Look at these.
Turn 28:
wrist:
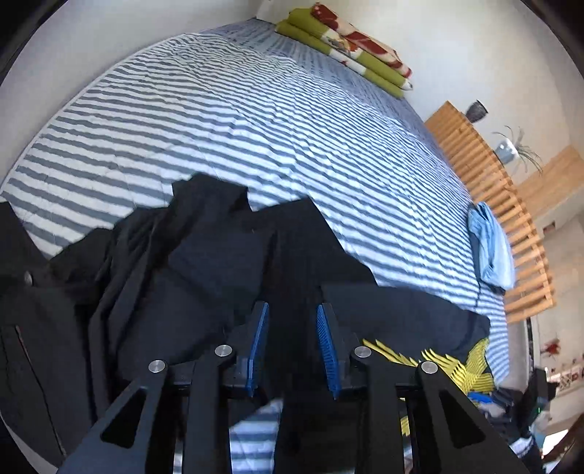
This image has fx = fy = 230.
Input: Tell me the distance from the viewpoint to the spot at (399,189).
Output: 45.1cm
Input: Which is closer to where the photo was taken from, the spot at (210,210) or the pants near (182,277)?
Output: the pants near (182,277)
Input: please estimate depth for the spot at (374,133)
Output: 54.7cm
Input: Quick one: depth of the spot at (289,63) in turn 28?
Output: 54.9cm
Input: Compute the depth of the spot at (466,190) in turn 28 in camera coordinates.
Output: 89.0cm
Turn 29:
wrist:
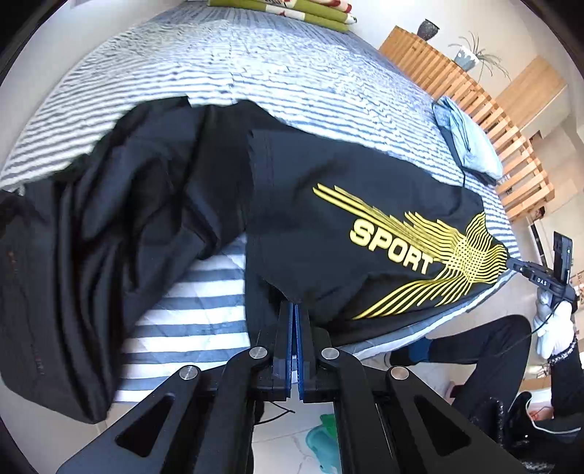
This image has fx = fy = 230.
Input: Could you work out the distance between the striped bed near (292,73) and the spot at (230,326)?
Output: 47.5cm
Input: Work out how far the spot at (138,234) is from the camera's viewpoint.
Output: 14.7cm
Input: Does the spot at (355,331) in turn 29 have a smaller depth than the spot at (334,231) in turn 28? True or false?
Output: true
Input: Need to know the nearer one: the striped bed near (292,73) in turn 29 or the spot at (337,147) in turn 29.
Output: the spot at (337,147) in turn 29
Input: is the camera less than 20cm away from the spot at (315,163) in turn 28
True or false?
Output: false
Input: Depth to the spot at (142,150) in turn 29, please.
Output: 13.9cm
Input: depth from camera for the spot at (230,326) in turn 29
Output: 16.5cm
